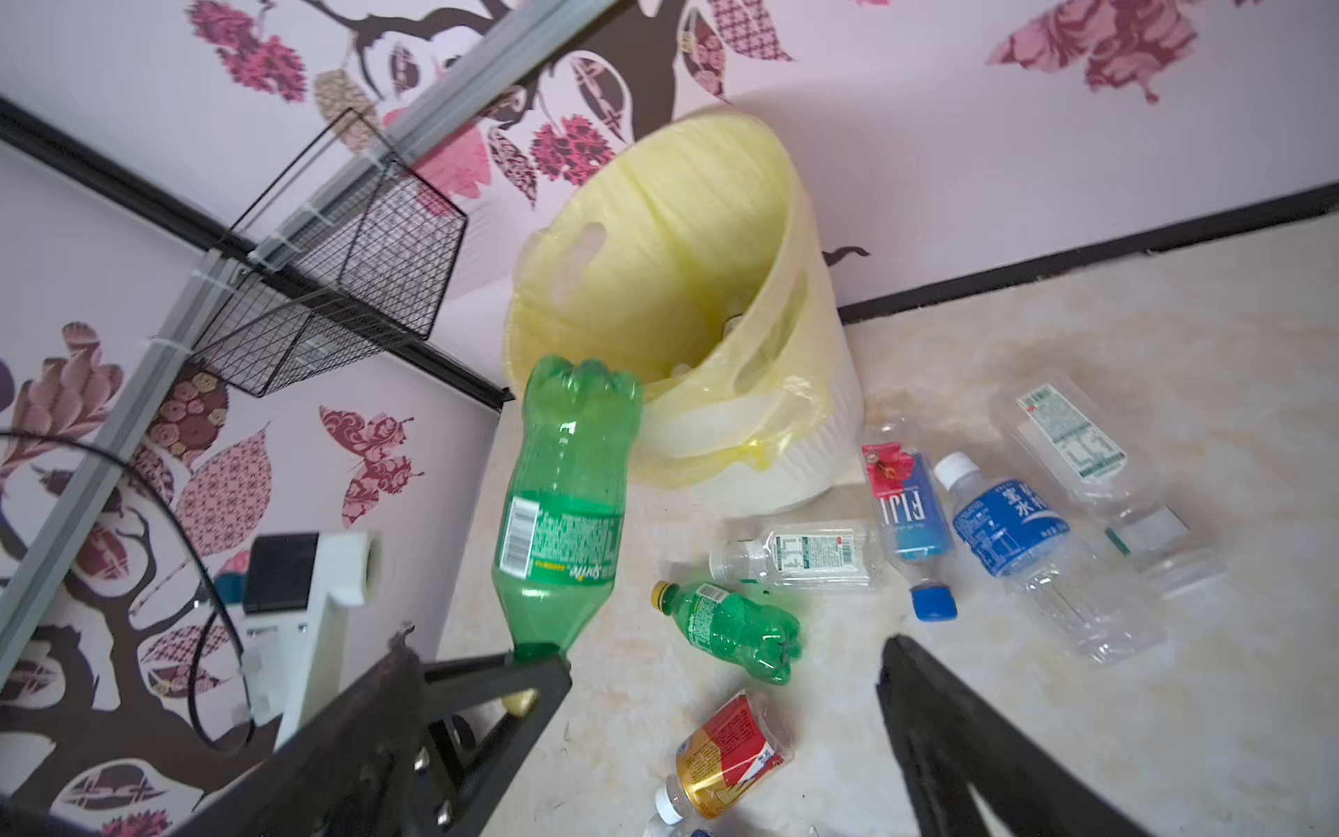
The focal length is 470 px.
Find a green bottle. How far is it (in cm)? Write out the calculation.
Location: (555, 562)
Edge pixels: (506, 501), (622, 520)
Size in pixels = √((622 − 506)² + (520 − 501)²) = 118 px
Real size ≈ 5.5 cm
Depth = focal length × real size ÷ size in pixels = 470 × 5.5 ÷ 118 = 21.9 cm
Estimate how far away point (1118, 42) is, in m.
0.350
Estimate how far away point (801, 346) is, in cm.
30.1
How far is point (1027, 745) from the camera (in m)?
0.065
